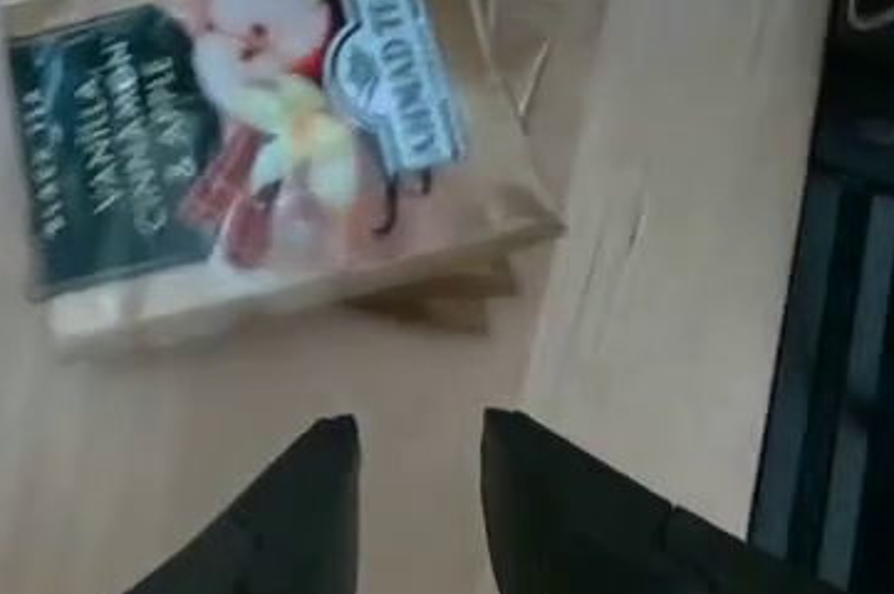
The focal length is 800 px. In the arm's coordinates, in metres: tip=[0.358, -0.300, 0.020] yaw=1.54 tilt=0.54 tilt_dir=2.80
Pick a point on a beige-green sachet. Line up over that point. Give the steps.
Beige-green sachet: at (258, 112)
Spot straight below the gripper: (374, 430)
Offset right in the image ~ -0.021 m
Offset up in the image ~ 0.047 m
Image right, in the arm's axes = (cos(yaw), sin(yaw)) = (cos(1.54), sin(1.54)) = (0.031, 1.000)
Image up, in the arm's axes = (-sin(yaw), cos(yaw)) = (-1.000, 0.031)
Move = offset right * image right + offset up * image up = -0.021 * (0.031, 1.000) + 0.047 * (-1.000, 0.031) = (-0.048, -0.020) m
Target = tip + move = (0.358, -0.300) + (-0.048, -0.020) = (0.310, -0.320) m
Distance to move = sqrt((-0.048)**2 + (-0.020)**2) = 0.052 m
Lined up before moving (within 0.02 m)? 0.052 >= 0.02, so no
